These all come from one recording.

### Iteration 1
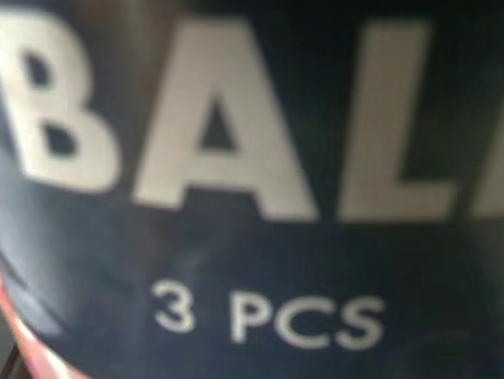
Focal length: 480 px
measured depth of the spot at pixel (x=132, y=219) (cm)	4

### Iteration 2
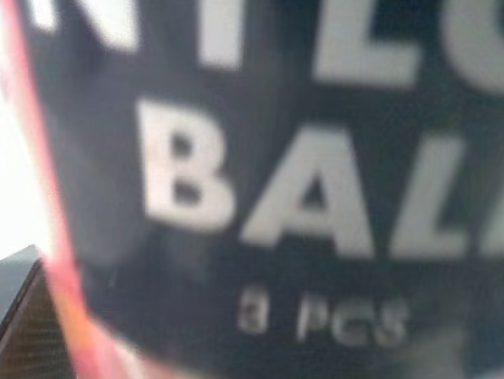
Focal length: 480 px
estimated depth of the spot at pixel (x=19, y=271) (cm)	6
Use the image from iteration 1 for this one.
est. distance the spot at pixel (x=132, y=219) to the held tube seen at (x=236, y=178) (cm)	1
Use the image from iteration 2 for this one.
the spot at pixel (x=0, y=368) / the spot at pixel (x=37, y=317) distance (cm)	1
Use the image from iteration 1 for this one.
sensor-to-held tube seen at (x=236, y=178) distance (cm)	4
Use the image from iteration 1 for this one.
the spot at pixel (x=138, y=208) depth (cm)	4
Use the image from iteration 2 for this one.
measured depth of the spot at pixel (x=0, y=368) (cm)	6
